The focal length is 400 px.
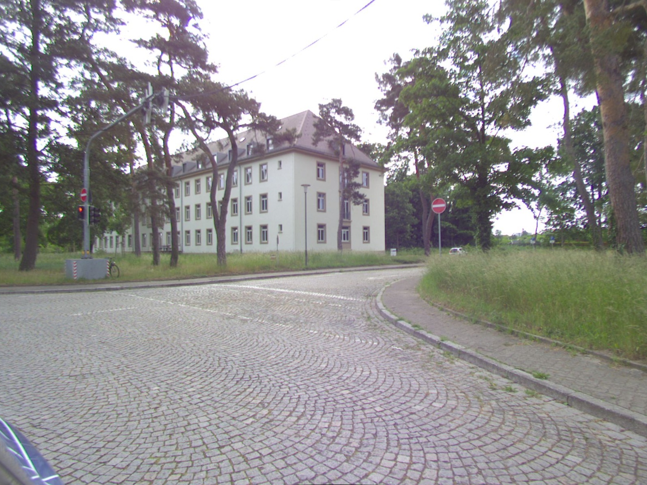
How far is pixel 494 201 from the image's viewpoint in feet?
59.8

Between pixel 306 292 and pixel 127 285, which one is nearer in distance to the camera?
pixel 306 292

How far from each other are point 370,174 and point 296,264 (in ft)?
97.6

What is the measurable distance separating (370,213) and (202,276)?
114ft

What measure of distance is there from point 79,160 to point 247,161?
28.5 meters

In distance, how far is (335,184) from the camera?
47981 mm

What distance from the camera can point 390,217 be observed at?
78494 millimetres

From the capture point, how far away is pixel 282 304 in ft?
37.2

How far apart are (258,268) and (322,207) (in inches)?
918

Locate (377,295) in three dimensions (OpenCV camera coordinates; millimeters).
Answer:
(1676, 1608, 12496)

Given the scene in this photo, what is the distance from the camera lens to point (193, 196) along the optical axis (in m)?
57.9

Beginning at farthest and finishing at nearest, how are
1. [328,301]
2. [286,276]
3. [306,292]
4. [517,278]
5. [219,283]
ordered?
[286,276], [219,283], [306,292], [328,301], [517,278]

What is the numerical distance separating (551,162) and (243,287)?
15801 mm

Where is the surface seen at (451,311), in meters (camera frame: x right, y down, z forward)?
(2.84, 1.49, 8.89)

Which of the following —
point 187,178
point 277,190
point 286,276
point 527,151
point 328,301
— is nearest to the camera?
point 328,301

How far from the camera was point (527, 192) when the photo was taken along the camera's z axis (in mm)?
18999

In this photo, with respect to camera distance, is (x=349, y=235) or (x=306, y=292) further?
(x=349, y=235)

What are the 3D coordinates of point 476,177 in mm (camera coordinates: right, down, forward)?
(8612, -3571, 22443)

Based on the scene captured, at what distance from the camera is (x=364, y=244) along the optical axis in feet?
171

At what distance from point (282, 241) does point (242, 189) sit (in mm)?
9679

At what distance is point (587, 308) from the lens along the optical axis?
6.43m

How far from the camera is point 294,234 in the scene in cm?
4327
